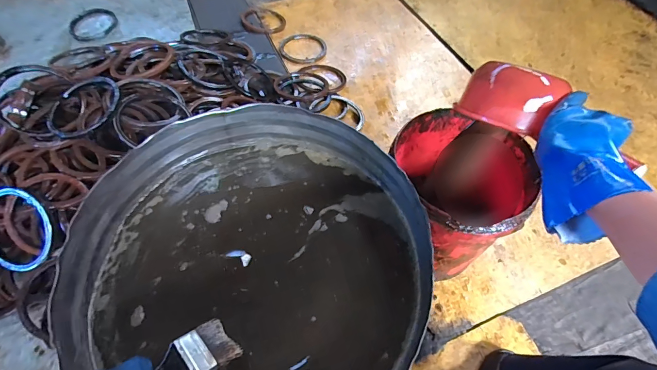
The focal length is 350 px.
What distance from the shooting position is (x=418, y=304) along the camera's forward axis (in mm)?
573

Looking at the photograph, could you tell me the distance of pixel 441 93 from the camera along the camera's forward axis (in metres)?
1.284

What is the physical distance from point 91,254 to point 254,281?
0.904 ft

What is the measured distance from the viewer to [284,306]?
22.84 inches

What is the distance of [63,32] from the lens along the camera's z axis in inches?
62.23

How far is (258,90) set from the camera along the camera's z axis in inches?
51.38

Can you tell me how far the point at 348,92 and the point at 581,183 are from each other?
99.3 centimetres

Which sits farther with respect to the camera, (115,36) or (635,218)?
(115,36)

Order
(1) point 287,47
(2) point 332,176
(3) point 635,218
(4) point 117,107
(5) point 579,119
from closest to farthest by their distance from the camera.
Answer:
(3) point 635,218 → (5) point 579,119 → (2) point 332,176 → (4) point 117,107 → (1) point 287,47

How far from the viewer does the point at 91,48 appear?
1.473 m

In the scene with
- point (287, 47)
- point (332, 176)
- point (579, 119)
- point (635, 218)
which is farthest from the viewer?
point (287, 47)

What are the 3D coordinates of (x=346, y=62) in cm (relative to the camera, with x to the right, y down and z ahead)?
(7.3, -49.4, 142.7)

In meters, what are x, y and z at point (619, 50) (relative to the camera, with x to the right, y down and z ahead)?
(1.104, -0.509, 1.343)

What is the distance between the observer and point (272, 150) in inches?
30.91

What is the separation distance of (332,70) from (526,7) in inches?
37.45

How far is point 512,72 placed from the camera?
55.5 centimetres

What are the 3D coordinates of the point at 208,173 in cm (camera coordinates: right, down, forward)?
(-24.7, -2.5, 73.2)

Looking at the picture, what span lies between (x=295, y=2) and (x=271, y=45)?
15.08 inches

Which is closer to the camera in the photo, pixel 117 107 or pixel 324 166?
pixel 324 166

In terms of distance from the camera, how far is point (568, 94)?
52.8 cm

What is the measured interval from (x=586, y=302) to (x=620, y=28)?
120.6cm

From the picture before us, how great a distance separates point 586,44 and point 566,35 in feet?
0.290

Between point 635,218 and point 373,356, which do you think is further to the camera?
point 373,356
